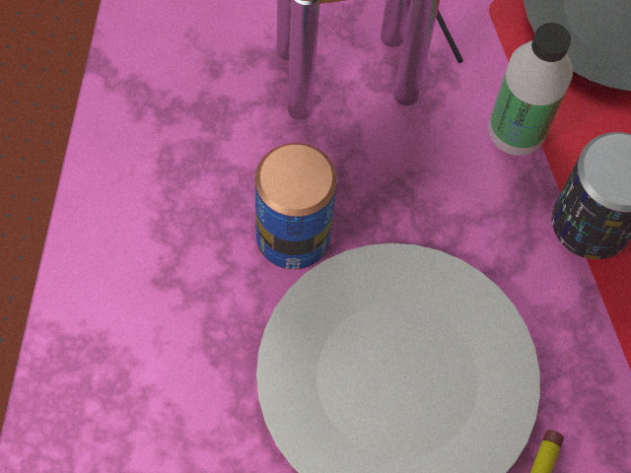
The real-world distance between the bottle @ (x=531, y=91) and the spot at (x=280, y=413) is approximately 13.5 inches.
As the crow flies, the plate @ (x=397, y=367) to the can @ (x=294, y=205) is 7.0 inches.
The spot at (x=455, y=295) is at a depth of 42.1 inches.
